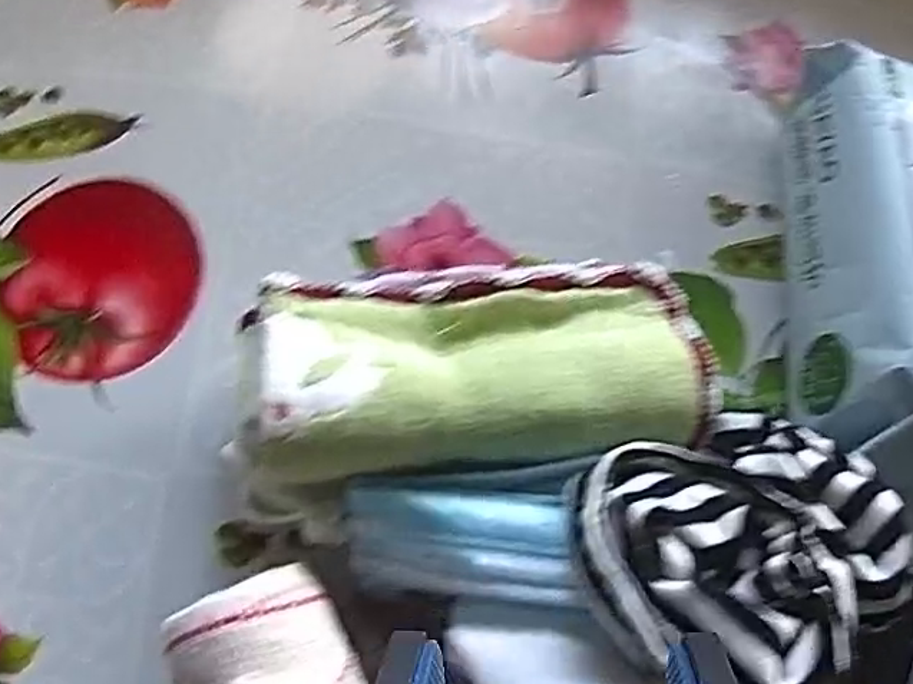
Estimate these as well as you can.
> quick one: does the green towel at (x=523, y=363) move right or left to get to the white cloth at (x=261, y=661)?
left
> The black-and-white striped cloth at (x=770, y=538) doesn't move. Which way, right or left, does the green towel at (x=523, y=363) need to travel in the image to reach it?
right
> To put the black-and-white striped cloth at (x=770, y=538) at the green towel at (x=523, y=363), which way in the frame must it move? Answer with up or down.
up
> The green towel at (x=523, y=363) remains still. In the picture, must the white cloth at (x=261, y=661) travel down or up to get to it?
up
